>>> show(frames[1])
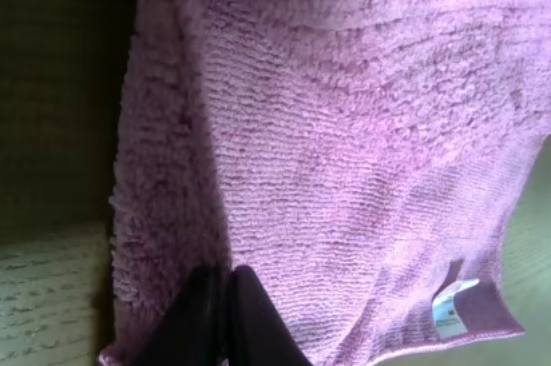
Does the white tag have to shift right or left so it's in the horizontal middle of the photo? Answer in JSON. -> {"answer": "left"}
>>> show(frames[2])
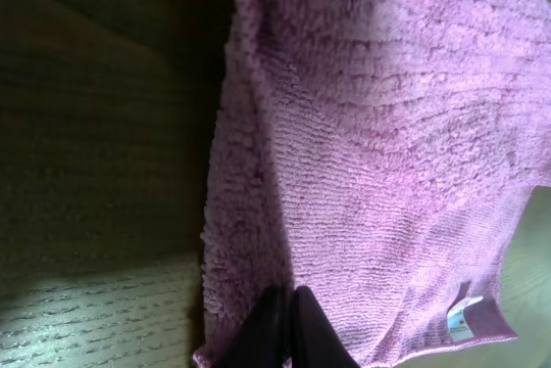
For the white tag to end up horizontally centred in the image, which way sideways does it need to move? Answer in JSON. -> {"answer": "left"}
